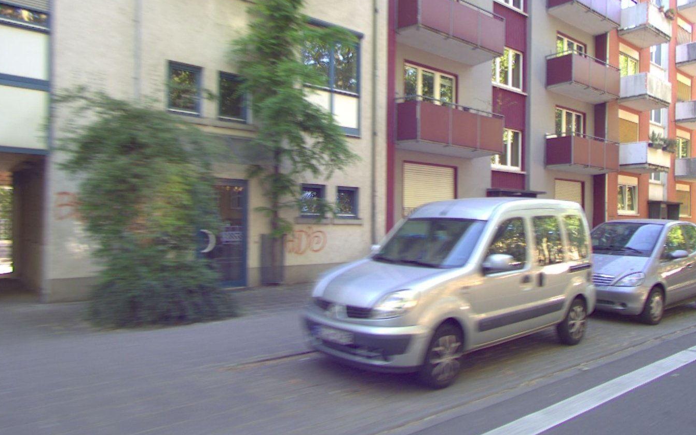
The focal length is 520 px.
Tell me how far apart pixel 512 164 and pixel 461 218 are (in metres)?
13.3

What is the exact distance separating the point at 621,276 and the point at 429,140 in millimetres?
6574

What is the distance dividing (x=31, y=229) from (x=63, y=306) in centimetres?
317

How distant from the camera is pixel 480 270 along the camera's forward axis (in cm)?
497

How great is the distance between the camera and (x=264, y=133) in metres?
11.0

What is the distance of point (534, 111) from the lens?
18124 millimetres

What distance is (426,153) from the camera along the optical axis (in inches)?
581

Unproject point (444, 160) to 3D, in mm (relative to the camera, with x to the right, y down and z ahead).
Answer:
(2861, -1634, 15185)

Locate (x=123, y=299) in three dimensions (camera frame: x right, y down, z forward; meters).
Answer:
(-2.92, 1.03, 6.85)

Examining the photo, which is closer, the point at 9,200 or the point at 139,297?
the point at 139,297

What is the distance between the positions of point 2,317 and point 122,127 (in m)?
2.96

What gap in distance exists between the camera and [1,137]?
27.3 feet

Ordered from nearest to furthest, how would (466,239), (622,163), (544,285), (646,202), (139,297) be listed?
(544,285), (466,239), (139,297), (622,163), (646,202)

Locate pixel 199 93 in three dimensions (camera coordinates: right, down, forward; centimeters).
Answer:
(-241, -194, 851)

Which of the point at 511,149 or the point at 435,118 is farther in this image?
the point at 511,149

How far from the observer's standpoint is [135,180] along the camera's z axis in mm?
6983

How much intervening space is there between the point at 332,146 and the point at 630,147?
1620cm

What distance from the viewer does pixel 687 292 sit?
8.37 m

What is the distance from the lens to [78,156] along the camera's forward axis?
750 cm

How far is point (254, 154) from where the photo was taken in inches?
407

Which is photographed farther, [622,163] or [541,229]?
[622,163]

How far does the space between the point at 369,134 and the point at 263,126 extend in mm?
4126

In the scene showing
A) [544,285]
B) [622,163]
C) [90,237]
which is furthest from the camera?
[622,163]
